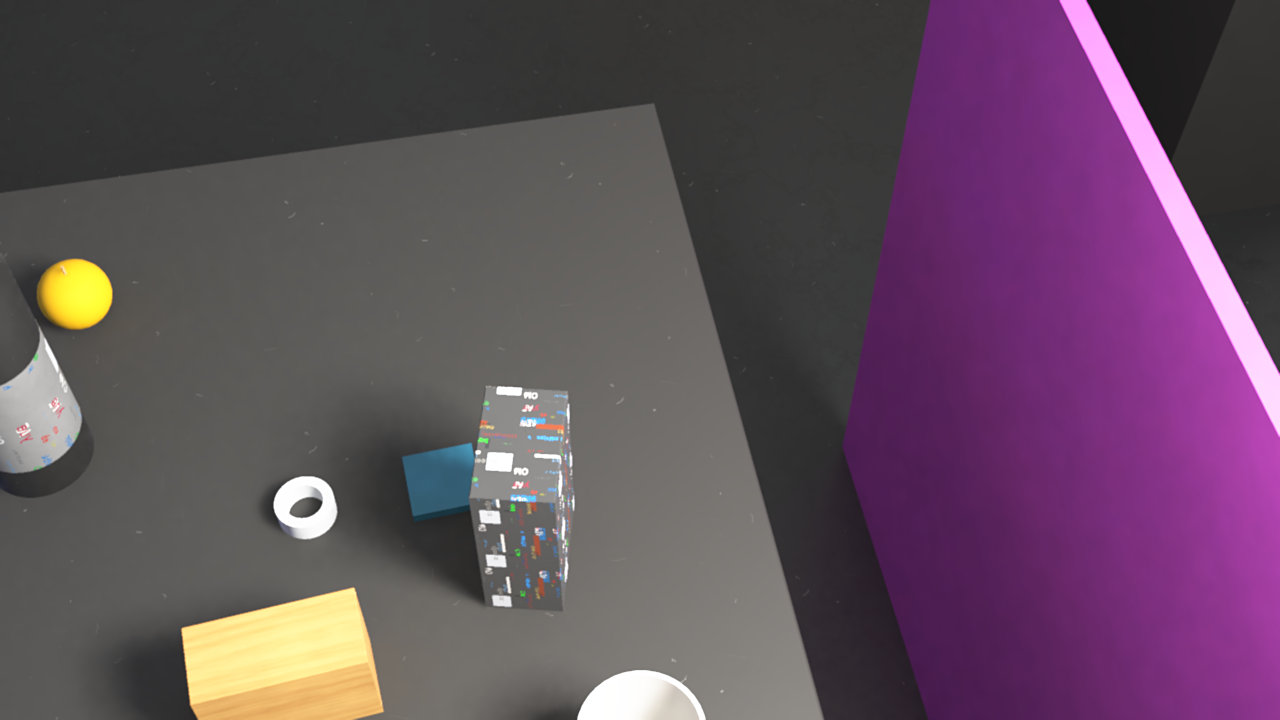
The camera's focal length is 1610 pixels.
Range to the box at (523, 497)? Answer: 1149 millimetres or so.
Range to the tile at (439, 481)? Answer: 1345 millimetres or so.
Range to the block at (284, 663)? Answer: 1162 millimetres or so.
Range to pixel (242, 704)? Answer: 1164 millimetres or so.
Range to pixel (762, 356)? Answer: 2344 millimetres or so.
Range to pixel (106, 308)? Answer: 1432 millimetres or so.
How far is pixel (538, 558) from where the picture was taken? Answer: About 1216 millimetres from the camera.
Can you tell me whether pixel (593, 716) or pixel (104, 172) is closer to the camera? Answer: Pixel (593, 716) is nearer the lens.
